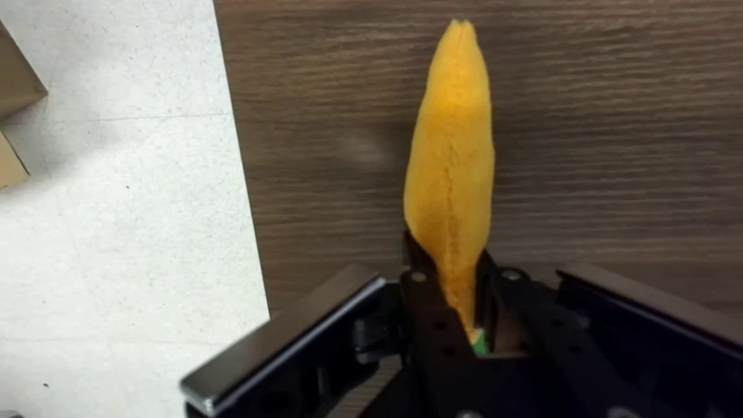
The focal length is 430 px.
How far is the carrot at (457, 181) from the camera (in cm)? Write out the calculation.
True size ≈ 3.0 cm
Edge pixels: (405, 178), (493, 184)
Size in the image = sqrt((493 - 405)^2 + (184 - 178)^2) = 88 px
Depth = focal length * true size / size in the image = 430 * 3.0 / 88 = 14.7 cm
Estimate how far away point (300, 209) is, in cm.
18.6
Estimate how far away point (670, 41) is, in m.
0.144
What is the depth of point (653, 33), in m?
0.143
